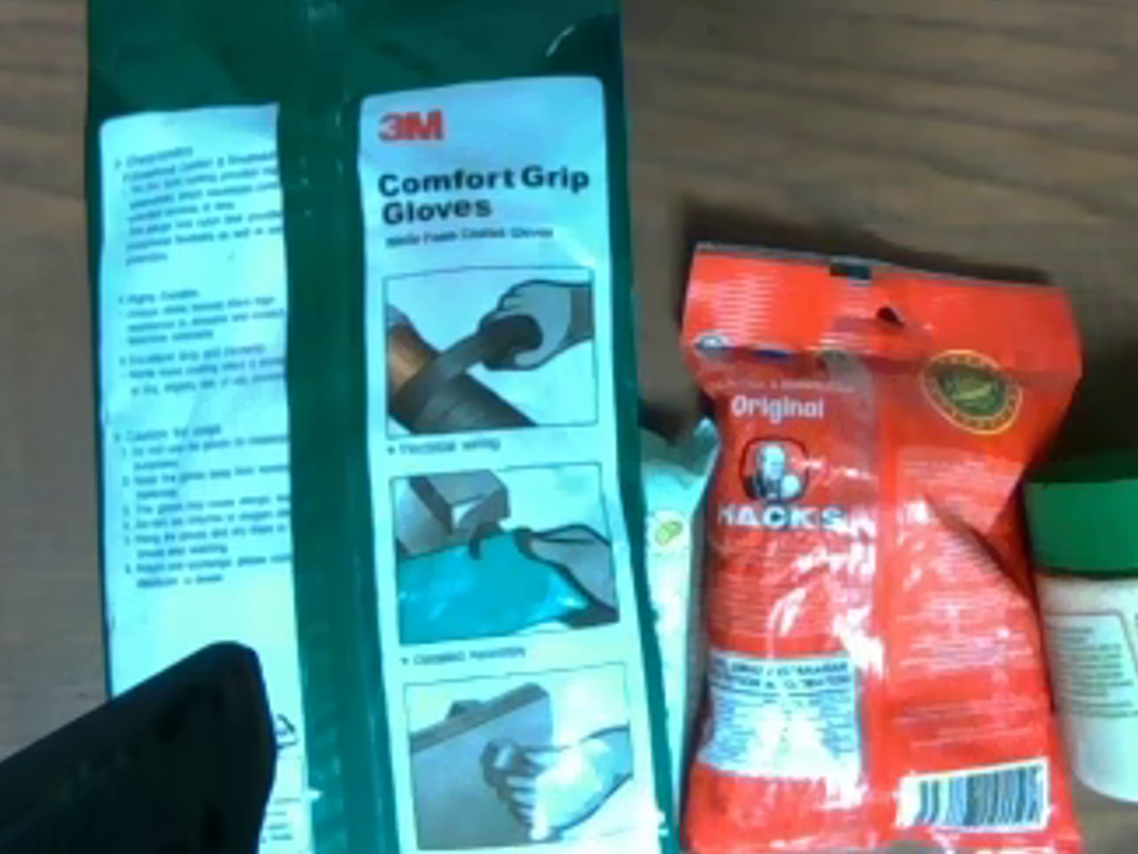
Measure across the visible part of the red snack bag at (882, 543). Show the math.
Physical span ≈ 15.2 cm
Opposite edges: (882, 267), (882, 841)
Span in pixels = 841 - 267 = 574 px
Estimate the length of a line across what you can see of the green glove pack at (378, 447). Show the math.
Physical span ≈ 13.0 cm
Opposite edges: (103, 469), (633, 427)
Span in pixels = √((633 - 103)² + (469 - 427)²) = 532 px
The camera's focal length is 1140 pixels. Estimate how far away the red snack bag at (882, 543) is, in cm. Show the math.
Distance from the camera = focal length × physical span / span in pixels = 1140 × 15.2 / 574 = 30.2 cm
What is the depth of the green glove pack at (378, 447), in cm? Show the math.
Distance from the camera = focal length × physical span / span in pixels = 1140 × 13.0 / 532 = 27.9 cm
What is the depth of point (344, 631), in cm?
26.4
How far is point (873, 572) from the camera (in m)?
0.293
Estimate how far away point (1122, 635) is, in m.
0.282
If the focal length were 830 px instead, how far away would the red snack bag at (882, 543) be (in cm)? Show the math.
Distance from the camera = focal length × physical span / span in pixels = 830 × 15.2 / 574 = 22.0 cm
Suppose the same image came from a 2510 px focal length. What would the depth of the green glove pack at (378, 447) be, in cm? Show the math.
Distance from the camera = focal length × physical span / span in pixels = 2510 × 13.0 / 532 = 61.3 cm
